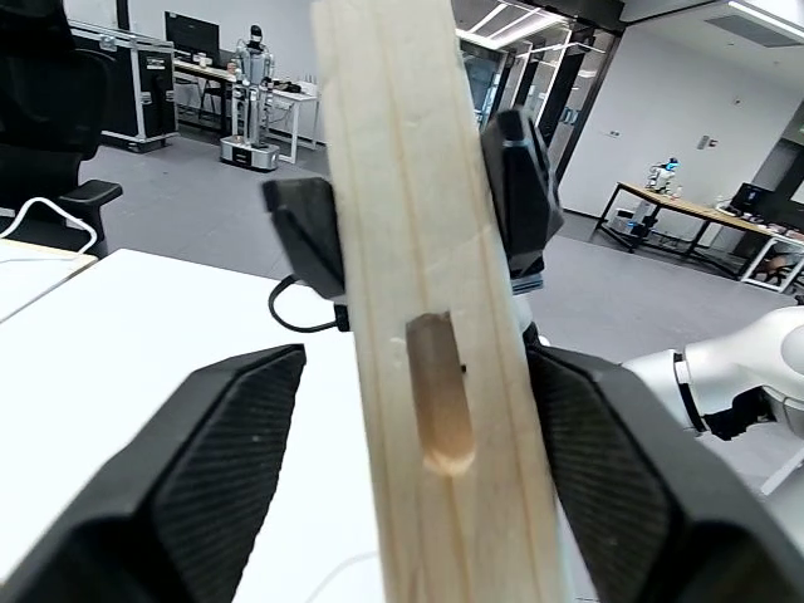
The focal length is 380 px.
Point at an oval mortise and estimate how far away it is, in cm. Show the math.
Location: (429, 339)
Opposite edges: (427, 314), (452, 475)
Size in the image = sqrt((452 - 427)^2 + (475 - 314)^2) = 163 px
Physical size ≈ 3.5 cm
Depth = focal length * physical size / size in the image = 380 * 3.5 / 163 = 8.2 cm
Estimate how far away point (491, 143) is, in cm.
8.8
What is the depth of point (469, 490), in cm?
8.1
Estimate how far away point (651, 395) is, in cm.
6.3
